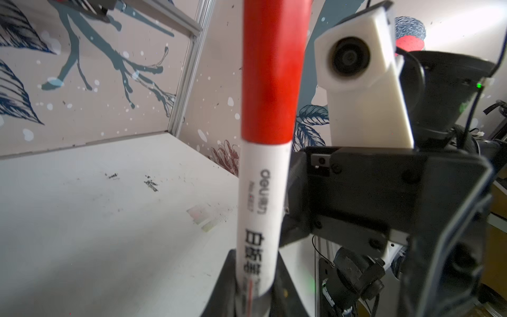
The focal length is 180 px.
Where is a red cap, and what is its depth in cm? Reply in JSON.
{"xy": [277, 20], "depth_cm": 3.9}
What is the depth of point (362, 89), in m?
0.108
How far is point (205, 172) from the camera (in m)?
0.653
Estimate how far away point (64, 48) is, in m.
0.417
